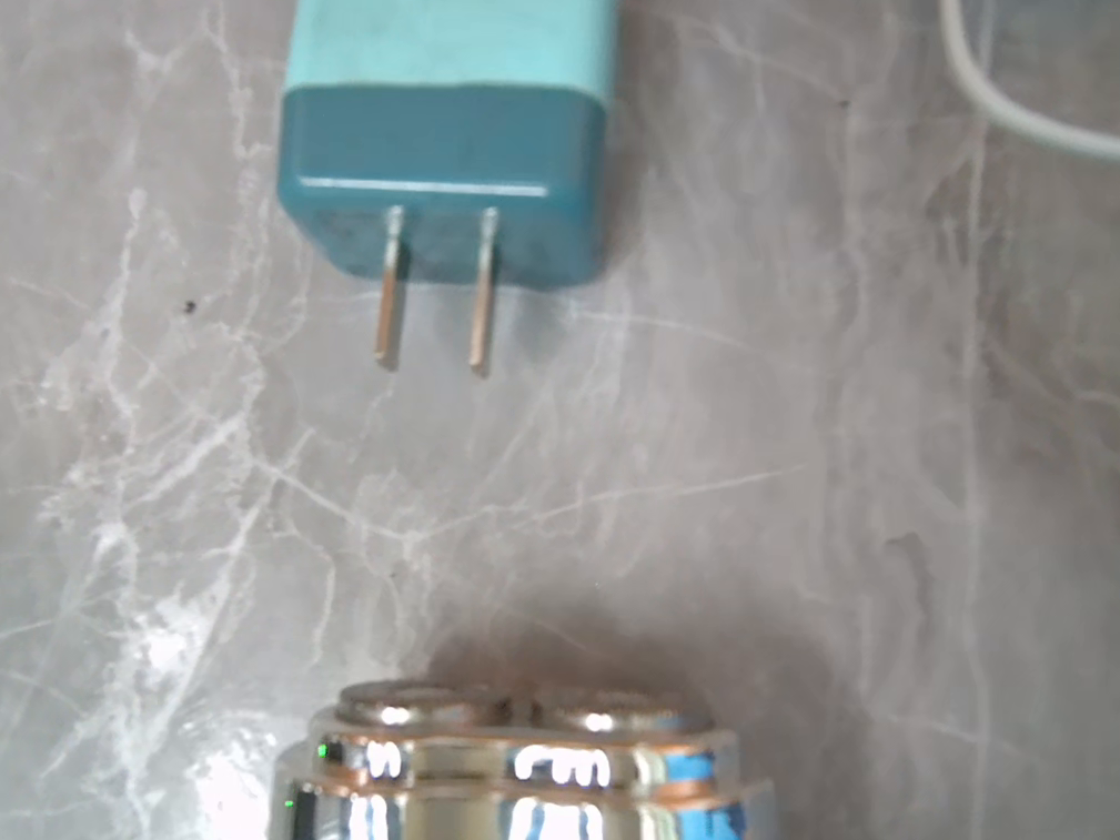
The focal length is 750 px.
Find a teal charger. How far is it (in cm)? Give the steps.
Position in the image: (448, 84)
Endpoints: (282, 105), (605, 125)
Apparent size = √((605 - 282)² + (125 - 105)²) = 324 px
Actual size ≈ 4.0 cm
Depth = focal length · actual size / apparent size = 750 · 4.0 / 324 = 9.3 cm
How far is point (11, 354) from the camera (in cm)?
12.4
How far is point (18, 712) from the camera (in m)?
0.12
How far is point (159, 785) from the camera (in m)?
0.11
